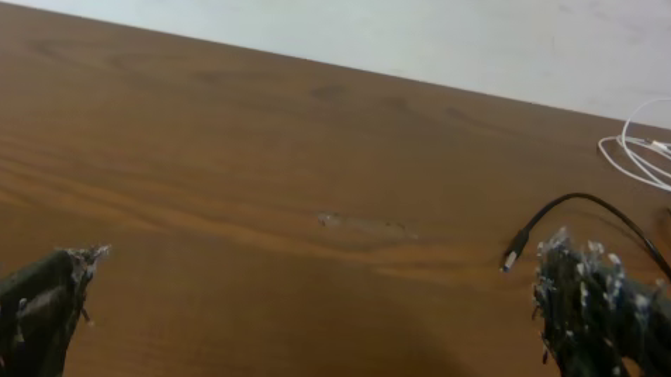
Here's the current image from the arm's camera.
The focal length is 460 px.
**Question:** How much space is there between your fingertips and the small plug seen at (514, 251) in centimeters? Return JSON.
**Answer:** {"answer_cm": 32.0}

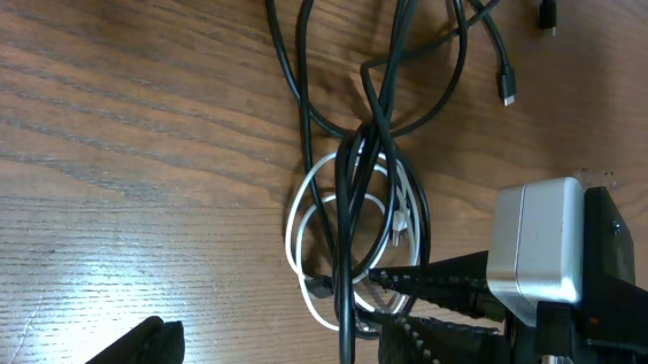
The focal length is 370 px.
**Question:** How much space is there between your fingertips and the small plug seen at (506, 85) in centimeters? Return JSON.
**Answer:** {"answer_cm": 27.8}

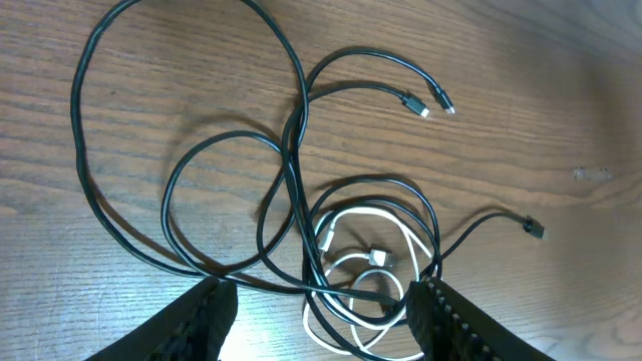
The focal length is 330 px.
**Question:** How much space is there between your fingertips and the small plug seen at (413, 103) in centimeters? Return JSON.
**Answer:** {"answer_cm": 24.5}

